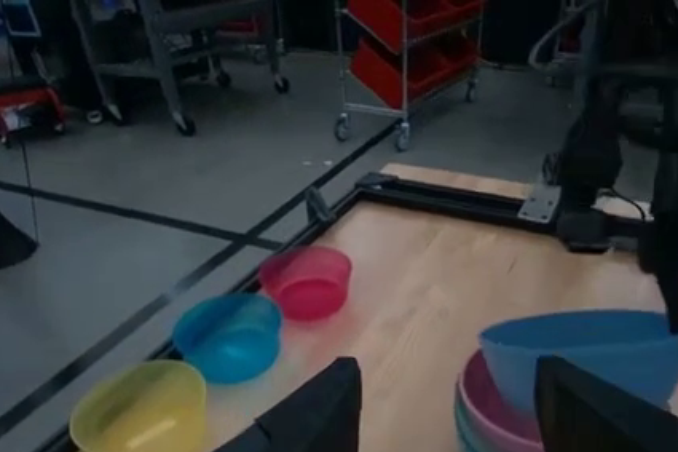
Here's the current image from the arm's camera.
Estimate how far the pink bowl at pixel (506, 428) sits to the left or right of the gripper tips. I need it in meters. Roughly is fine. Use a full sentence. Seen from the wrist camera, the pink bowl at pixel (506, 428) is offset from the fingertips by 0.07 meters to the right.
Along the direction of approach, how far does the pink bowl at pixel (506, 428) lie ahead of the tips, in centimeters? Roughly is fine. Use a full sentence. For the fingertips to be even with the pink bowl at pixel (506, 428), the arm must advance 25 centimeters.
